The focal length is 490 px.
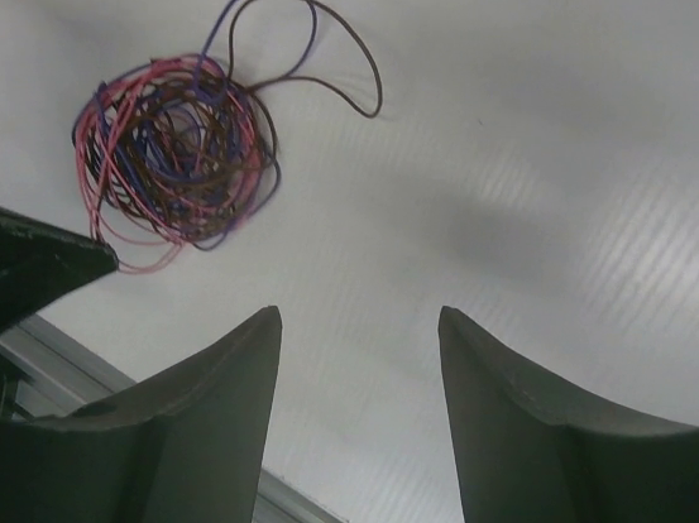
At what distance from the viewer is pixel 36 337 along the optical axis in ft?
1.151

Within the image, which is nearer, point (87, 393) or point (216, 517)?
point (216, 517)

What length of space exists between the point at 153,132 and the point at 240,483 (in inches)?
8.03

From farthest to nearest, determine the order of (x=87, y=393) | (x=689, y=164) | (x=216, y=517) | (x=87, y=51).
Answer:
1. (x=87, y=393)
2. (x=87, y=51)
3. (x=689, y=164)
4. (x=216, y=517)

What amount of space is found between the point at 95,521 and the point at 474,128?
204 millimetres

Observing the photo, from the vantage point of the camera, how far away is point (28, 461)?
0.146ft

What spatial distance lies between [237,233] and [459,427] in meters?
0.184

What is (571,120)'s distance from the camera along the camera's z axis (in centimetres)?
20.3

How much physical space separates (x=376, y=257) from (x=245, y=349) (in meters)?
0.140

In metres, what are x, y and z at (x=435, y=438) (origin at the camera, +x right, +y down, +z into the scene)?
(0.043, 0.090, 0.246)

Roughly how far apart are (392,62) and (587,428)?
7.91 inches

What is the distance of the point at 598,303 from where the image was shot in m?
0.209

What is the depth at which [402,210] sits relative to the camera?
236mm

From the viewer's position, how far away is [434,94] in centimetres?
22.3

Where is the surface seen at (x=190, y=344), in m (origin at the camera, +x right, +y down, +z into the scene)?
(-0.095, 0.050, 0.297)

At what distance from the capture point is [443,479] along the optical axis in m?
0.247

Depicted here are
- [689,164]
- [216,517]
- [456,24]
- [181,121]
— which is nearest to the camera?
[216,517]

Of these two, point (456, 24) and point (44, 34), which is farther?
point (44, 34)

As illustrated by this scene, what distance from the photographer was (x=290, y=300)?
0.266 metres

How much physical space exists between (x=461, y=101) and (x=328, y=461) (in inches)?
7.87

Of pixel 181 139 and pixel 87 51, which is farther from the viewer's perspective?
pixel 87 51

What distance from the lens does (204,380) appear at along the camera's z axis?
3.58 inches

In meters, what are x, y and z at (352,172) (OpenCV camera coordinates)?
(0.001, -0.044, 0.242)
